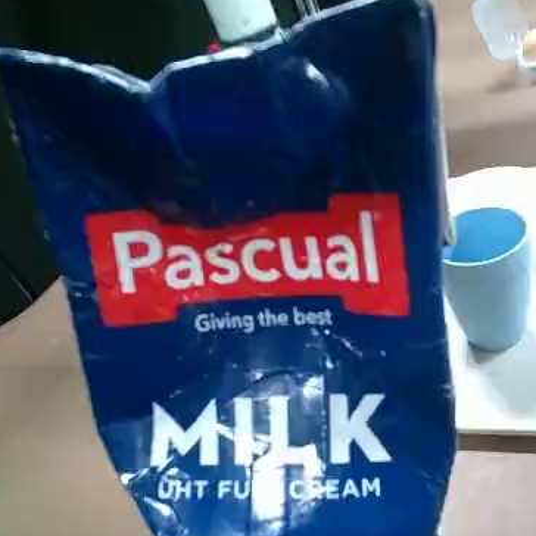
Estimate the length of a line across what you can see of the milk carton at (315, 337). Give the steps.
Physical span ≈ 6.5 cm
Edge pixels: (80, 356), (445, 327)
Span in pixels = sqrt((445 - 80)^2 + (356 - 327)^2) = 366 px
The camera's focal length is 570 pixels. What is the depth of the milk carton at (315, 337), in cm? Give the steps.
Distance from the camera = focal length * physical span / span in pixels = 570 * 6.5 / 366 = 10.1 cm
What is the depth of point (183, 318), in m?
0.10
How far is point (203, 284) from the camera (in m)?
0.10
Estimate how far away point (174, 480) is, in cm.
10.4
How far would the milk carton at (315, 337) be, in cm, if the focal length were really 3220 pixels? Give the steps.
Distance from the camera = focal length * physical span / span in pixels = 3220 * 6.5 / 366 = 57.2 cm
